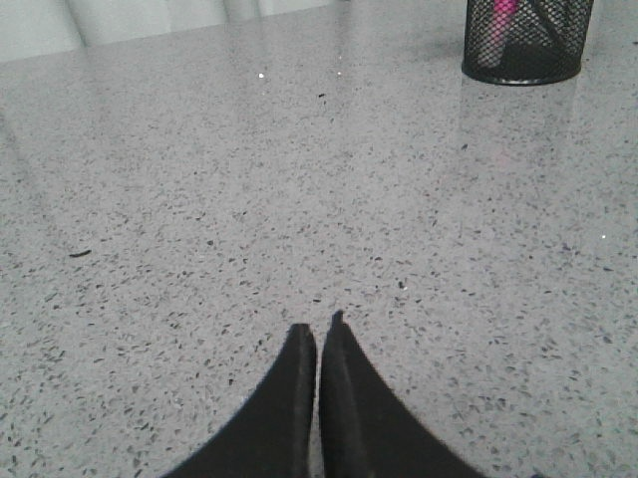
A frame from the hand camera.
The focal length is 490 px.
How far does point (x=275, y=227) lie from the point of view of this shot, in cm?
Maybe 23 centimeters.
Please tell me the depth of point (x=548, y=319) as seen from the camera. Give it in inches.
Depth: 7 inches.
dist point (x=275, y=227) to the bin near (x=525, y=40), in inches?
Looks like 8 inches.
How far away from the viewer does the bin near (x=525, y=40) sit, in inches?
Approximately 12 inches.
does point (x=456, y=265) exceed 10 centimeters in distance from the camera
yes
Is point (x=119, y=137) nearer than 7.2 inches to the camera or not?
no
